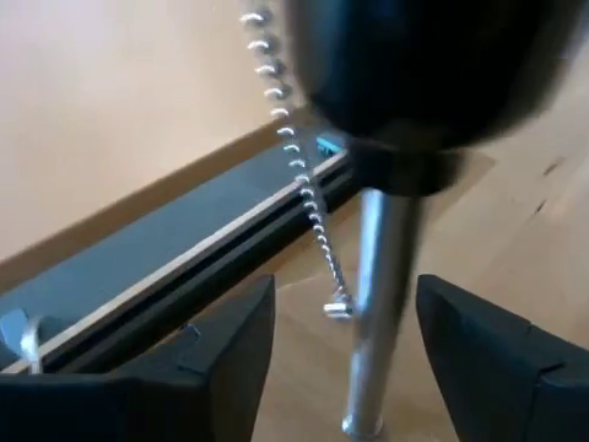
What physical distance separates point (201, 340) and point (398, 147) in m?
0.05

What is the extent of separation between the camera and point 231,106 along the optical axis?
1.361 ft

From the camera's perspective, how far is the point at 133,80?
471 millimetres

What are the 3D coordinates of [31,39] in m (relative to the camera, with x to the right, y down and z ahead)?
(-0.375, -0.259, 0.585)

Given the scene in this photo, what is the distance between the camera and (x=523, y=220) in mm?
249

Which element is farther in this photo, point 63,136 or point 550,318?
point 63,136

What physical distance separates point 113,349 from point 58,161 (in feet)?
0.77

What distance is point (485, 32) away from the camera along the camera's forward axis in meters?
0.05

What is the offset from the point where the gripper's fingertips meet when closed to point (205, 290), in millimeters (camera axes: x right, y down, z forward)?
(-64, 18, 110)

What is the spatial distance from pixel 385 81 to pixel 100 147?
0.37 metres

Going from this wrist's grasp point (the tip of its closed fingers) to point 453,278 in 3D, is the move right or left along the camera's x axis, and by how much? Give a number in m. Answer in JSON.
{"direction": "right", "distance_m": 0.075}

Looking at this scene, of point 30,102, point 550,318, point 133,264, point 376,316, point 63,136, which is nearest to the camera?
point 376,316

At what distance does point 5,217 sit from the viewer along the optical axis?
0.31 m

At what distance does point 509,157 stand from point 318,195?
0.16m

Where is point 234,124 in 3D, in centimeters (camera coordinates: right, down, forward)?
(-5.7, -9.3, 38.9)

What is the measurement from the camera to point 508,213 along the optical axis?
0.25 meters

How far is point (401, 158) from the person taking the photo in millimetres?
73

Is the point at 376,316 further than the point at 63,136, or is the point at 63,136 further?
the point at 63,136

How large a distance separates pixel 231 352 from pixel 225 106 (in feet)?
1.25

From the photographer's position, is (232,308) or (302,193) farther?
(302,193)

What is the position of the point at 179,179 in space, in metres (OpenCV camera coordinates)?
(-0.097, -0.035, 0.343)

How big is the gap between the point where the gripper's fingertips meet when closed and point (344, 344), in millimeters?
101

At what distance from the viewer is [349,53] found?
0.06 m

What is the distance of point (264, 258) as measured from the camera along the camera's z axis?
0.24 metres

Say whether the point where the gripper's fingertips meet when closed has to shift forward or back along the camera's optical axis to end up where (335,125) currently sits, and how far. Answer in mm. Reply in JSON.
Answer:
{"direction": "back", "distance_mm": 37}

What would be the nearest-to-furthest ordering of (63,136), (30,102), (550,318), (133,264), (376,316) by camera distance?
(376,316) → (550,318) → (133,264) → (63,136) → (30,102)
